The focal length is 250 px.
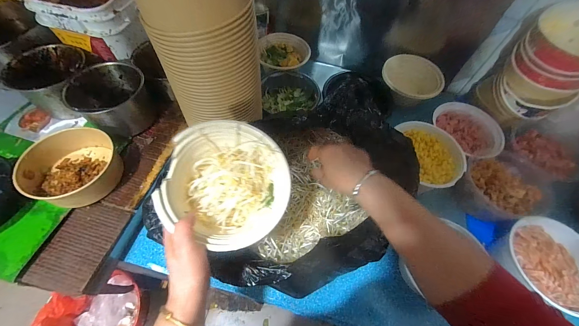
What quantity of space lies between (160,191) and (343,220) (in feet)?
1.14

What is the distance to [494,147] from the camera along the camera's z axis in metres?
0.61

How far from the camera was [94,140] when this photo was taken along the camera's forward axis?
588mm

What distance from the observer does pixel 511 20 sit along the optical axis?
0.59m

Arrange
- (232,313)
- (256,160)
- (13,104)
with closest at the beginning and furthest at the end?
(256,160) < (13,104) < (232,313)

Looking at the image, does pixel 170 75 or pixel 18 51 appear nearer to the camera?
pixel 170 75

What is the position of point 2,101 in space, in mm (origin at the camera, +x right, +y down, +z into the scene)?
(-707, -151, 604)

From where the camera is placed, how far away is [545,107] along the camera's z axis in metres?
0.55

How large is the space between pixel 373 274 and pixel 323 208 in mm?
171

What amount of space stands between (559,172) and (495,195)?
56.9cm

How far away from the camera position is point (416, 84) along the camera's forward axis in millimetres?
778

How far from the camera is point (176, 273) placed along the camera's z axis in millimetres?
267

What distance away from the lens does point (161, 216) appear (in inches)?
11.26

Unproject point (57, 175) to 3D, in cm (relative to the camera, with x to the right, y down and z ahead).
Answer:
(-45.5, 2.4, 48.1)

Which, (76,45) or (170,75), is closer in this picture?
(170,75)

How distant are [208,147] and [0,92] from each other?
673 mm

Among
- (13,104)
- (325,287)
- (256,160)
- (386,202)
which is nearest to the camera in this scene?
(386,202)

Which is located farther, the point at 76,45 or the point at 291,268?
the point at 76,45

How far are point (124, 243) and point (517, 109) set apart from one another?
0.94m

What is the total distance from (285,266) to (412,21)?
0.81 m

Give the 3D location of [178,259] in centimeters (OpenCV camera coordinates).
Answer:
(-12.1, 10.5, 26.7)

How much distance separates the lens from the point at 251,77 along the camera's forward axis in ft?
1.39

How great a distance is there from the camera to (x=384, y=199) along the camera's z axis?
0.933 ft
